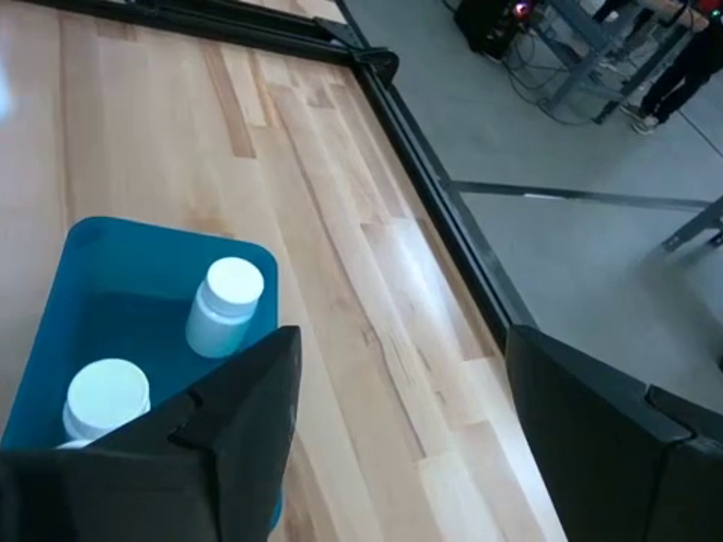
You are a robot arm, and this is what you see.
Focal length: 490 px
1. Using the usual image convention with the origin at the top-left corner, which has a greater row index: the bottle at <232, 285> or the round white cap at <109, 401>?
the round white cap
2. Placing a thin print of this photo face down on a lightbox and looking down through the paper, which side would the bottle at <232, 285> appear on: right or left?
right
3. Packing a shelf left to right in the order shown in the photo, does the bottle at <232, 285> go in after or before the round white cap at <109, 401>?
after
